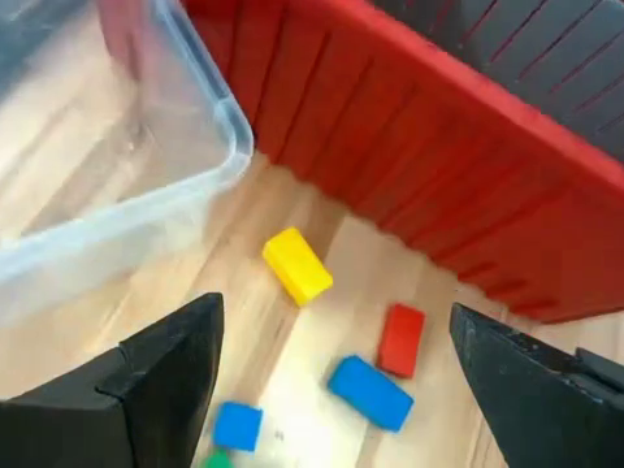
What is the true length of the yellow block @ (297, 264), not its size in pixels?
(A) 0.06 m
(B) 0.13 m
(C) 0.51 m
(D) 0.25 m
(A)
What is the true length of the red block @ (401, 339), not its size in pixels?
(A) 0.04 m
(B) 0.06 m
(B)
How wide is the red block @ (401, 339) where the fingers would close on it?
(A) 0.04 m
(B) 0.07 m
(A)
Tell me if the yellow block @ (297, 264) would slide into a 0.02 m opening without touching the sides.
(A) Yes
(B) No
(B)
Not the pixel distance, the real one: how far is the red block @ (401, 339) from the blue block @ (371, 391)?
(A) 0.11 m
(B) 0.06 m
(B)
